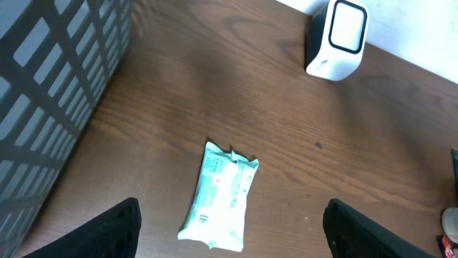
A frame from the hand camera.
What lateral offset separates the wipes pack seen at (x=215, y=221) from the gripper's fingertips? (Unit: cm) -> That's 1.9 cm left.
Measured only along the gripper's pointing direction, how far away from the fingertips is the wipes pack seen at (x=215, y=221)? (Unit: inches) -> Roughly 5.8 in ahead of the tips.
